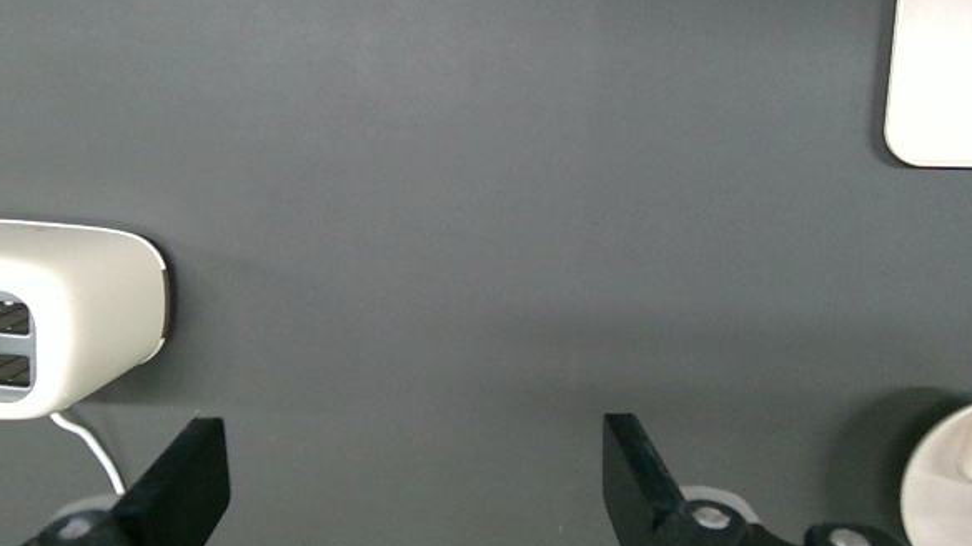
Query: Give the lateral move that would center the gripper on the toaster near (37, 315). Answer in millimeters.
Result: 305 millimeters to the left
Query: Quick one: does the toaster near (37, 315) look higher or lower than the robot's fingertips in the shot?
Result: higher
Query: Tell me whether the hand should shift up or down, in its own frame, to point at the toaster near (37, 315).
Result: down
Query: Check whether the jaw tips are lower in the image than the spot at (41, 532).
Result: no
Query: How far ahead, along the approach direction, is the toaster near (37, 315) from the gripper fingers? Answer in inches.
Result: 12.3 inches
